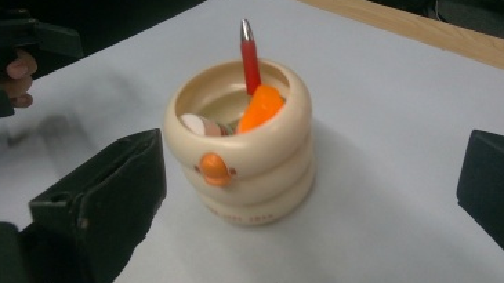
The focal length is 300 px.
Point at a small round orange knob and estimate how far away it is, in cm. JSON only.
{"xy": [213, 169], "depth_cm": 17.1}
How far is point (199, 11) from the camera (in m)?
0.527
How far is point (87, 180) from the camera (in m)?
0.062
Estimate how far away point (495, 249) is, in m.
0.205
